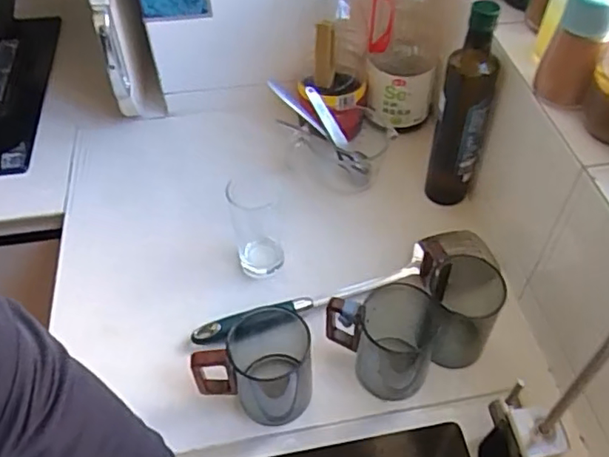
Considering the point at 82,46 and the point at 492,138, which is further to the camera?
the point at 82,46

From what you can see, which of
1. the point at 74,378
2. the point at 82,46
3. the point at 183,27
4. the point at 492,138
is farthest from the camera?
the point at 82,46

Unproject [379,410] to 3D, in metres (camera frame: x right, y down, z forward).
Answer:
(0.079, 0.191, 0.604)

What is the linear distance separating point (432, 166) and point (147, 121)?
43.1 cm

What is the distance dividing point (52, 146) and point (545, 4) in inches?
26.59

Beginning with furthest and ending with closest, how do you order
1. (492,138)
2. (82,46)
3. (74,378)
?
(82,46)
(492,138)
(74,378)

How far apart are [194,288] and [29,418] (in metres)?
0.44

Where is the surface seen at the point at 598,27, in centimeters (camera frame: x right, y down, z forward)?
(26.7, -18.2, 50.3)

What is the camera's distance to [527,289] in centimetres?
65.4

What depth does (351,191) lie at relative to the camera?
2.613 feet

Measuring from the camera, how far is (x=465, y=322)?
59.8cm

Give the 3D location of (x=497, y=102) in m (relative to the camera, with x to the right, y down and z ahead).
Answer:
(0.225, -0.147, 0.654)

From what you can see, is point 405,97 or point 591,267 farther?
point 405,97

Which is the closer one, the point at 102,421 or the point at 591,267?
the point at 102,421

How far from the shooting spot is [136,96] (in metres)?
0.83

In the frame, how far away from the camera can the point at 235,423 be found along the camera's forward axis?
1.961 feet

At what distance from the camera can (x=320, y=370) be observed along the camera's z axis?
2.135 ft

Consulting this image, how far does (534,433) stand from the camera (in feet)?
1.54

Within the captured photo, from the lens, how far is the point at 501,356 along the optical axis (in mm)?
662

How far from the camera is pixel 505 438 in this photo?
19.09 inches

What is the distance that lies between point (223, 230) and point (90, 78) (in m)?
0.60

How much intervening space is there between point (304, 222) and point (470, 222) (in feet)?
0.73

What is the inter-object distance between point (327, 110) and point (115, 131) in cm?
32.9
